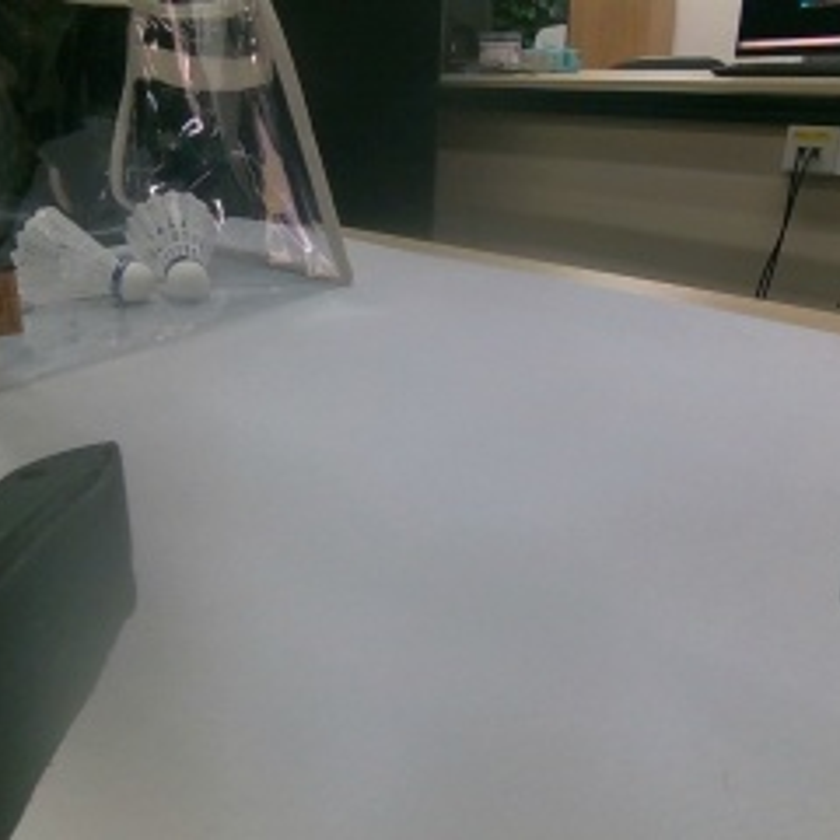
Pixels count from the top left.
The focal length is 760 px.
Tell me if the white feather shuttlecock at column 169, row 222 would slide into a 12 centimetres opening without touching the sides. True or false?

True.

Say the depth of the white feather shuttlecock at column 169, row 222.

43.8 centimetres.

